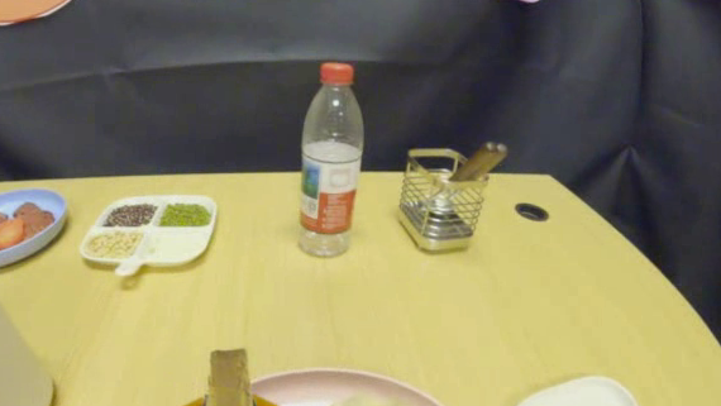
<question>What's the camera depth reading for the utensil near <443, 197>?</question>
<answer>472mm.</answer>
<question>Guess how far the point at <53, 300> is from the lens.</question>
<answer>318mm.</answer>
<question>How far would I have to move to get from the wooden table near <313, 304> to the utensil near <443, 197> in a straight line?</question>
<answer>204mm.</answer>
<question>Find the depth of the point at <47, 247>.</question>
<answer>399mm.</answer>
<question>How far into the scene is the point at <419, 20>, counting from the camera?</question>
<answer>726mm.</answer>
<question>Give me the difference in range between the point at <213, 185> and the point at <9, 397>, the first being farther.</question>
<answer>479mm.</answer>
